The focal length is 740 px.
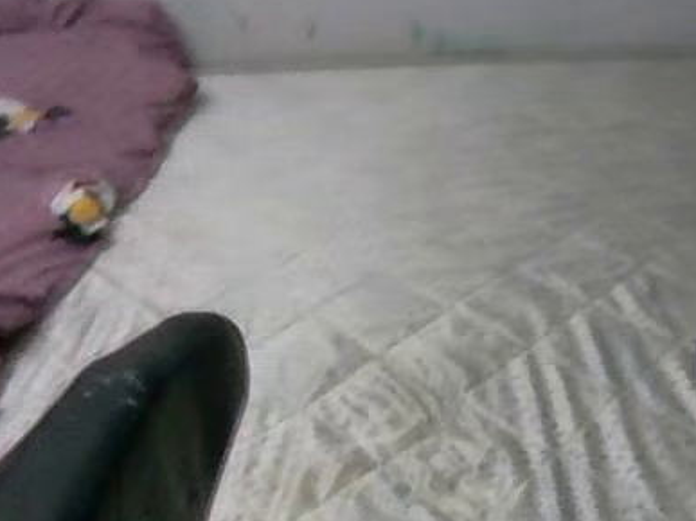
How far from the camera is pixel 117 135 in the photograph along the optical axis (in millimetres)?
1068

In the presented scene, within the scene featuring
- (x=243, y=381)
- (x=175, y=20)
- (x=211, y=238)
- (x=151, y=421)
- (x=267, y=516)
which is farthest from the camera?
(x=175, y=20)

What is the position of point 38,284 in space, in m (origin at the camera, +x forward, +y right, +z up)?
(0.792, -0.315, -0.027)

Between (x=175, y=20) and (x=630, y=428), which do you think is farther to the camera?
(x=175, y=20)

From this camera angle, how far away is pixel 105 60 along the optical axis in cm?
120.4

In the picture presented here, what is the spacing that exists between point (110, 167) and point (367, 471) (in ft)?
1.985

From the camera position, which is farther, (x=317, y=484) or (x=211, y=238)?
(x=211, y=238)

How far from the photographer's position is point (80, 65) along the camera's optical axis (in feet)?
3.937

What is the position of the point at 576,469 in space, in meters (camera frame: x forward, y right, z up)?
(0.537, 0.174, -0.160)

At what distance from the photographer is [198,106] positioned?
1225 mm

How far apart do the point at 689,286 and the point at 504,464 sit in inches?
12.11

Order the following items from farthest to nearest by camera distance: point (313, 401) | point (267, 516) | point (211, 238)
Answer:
point (211, 238), point (313, 401), point (267, 516)

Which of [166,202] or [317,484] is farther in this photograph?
[166,202]

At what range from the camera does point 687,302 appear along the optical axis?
0.689 metres

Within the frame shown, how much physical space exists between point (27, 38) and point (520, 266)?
918 mm

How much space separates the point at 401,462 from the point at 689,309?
0.332m

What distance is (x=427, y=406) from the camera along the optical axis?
611mm

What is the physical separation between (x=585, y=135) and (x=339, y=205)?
376 millimetres

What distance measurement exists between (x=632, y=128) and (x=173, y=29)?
0.786 meters

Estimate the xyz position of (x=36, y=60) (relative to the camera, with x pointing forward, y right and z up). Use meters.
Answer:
(1.213, -0.476, 0.308)

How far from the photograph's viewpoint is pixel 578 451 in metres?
0.550

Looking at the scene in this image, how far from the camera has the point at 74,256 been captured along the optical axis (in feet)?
2.792

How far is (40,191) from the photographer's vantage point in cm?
93.6
